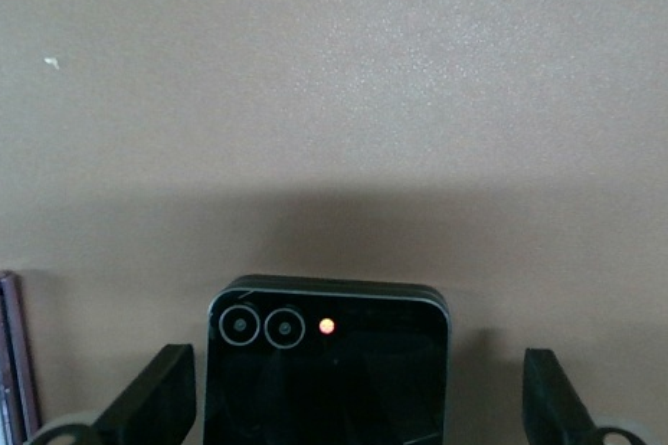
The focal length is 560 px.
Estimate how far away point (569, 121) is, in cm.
17.5
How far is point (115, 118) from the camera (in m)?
0.176
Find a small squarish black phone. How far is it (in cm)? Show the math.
Position in the image: (326, 369)
Endpoints: (206, 380), (444, 391)
Size in the image = √((444 − 206)² + (391 − 380)²) = 238 px
Real size ≈ 7.0 cm
Distance from the camera = focal length × real size / size in the image = 560 × 7.0 / 238 = 16.5 cm
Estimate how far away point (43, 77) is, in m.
0.176
